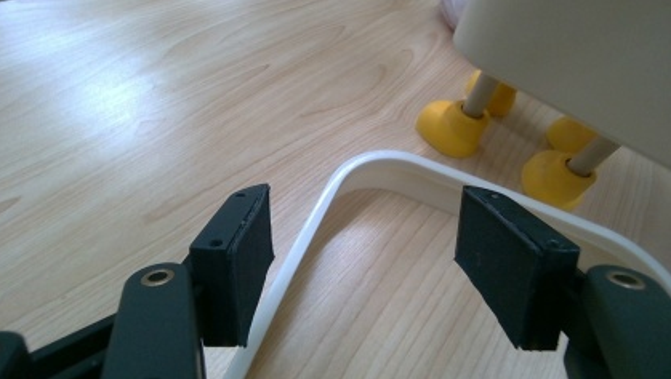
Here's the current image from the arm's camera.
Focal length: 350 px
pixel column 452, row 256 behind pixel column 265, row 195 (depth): 9 centimeters.
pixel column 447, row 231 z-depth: 20 centimeters.
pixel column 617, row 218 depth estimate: 22 centimeters.
